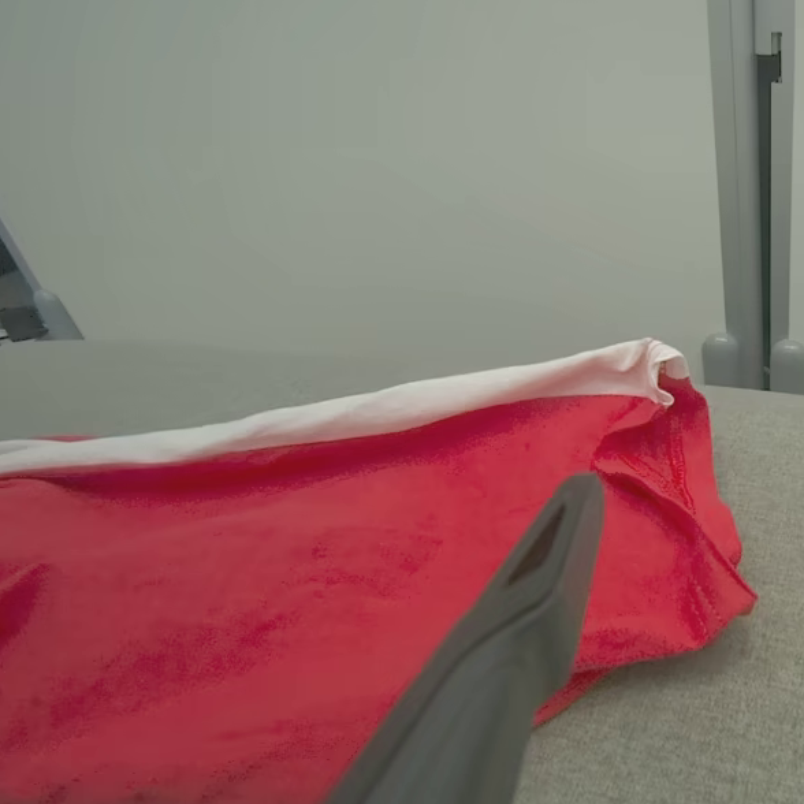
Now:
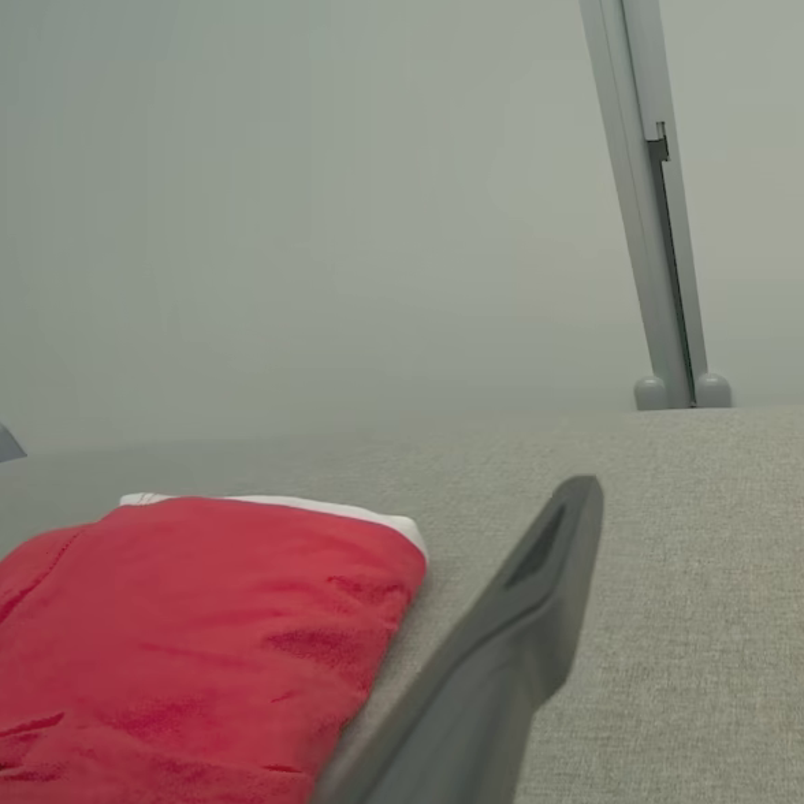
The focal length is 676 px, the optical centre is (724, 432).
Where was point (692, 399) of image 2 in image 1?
[766, 366]
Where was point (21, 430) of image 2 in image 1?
[74, 302]
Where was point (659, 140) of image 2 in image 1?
[772, 55]
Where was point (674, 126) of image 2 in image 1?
[792, 41]
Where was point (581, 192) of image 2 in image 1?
[672, 109]
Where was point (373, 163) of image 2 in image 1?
[443, 52]
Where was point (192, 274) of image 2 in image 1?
[246, 159]
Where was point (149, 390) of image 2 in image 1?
[200, 279]
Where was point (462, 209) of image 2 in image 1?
[536, 117]
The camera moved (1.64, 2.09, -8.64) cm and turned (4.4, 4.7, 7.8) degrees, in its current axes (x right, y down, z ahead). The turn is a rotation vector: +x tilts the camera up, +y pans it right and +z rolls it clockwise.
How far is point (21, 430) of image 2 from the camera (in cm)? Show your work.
Same point in image 1: (74, 302)
Lens distortion: too large to triangulate
Depth: about 92.6 cm
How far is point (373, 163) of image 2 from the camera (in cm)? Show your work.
Same point in image 1: (443, 52)
Lens distortion: small
Corrected for the turn = (443, 52) rotated by (-4.4, -4.7, -7.8) degrees = (341, 148)
Shift in x = 341 - 373 = -32 px
Pixels from centre = 341 - 724 = -383 px
Depth = (focal length * move right - pixels from centre * move ahead) / shift = (676 * 1.64 - (-383) * (-8.64)) / (-32) = (1108.64 - 3309.12) / (-32) = -2200.48 / (-32) = 68.8 cm
